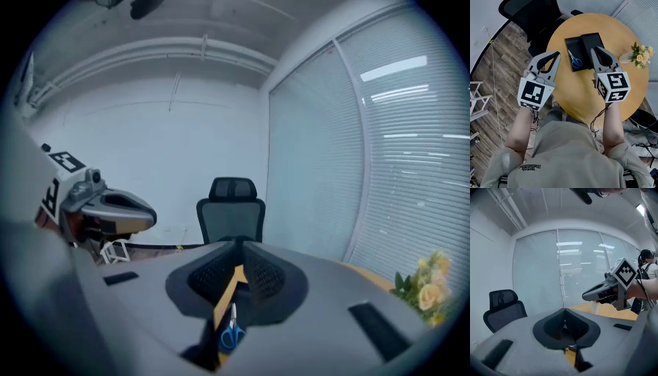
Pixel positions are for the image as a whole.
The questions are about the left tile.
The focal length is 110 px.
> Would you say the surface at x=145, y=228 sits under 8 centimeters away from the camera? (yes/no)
no
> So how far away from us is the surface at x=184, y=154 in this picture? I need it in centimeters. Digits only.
133.8
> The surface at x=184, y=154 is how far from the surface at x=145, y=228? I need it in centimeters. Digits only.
140.9
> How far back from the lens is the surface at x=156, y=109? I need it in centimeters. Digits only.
114.0
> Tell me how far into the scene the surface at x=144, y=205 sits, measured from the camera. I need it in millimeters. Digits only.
150
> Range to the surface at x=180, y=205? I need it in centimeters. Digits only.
140.8
